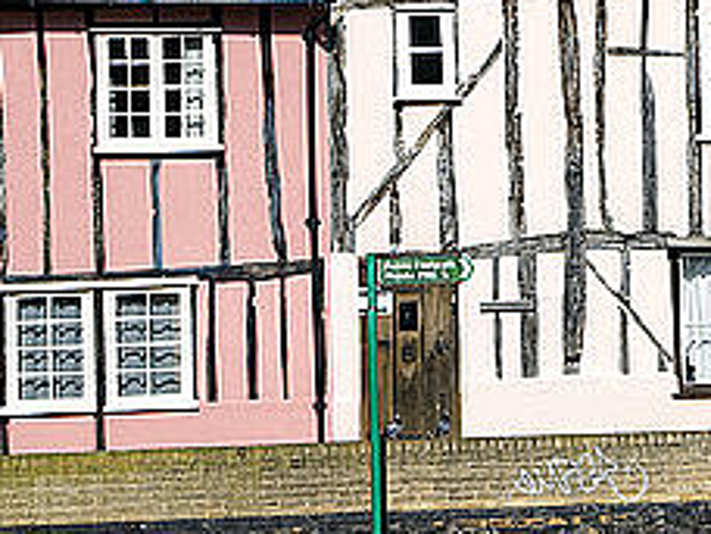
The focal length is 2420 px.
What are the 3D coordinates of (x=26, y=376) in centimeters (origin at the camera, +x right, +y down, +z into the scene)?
(-322, 107, 2404)

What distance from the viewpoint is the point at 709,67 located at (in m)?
23.9

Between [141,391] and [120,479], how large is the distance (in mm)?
4134

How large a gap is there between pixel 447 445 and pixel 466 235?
4015mm

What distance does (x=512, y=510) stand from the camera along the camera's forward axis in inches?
796

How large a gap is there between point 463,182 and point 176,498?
17.3 ft

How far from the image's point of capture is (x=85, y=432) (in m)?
23.9

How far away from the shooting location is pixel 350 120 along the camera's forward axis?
23.9 metres

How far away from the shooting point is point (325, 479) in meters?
20.1

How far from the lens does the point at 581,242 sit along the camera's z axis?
2368 centimetres

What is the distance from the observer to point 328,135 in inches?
942

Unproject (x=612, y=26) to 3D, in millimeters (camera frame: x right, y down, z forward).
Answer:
(2557, -2389, 23894)

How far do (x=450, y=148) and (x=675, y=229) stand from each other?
236 cm

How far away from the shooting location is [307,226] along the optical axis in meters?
24.0

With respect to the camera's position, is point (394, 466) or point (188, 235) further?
point (188, 235)

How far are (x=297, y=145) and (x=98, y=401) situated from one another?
3.18 metres

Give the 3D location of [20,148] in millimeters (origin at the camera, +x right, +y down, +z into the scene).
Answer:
(-3269, -1162, 23844)

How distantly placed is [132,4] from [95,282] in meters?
2.75

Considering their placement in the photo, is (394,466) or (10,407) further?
(10,407)

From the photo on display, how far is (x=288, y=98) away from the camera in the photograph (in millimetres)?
23987
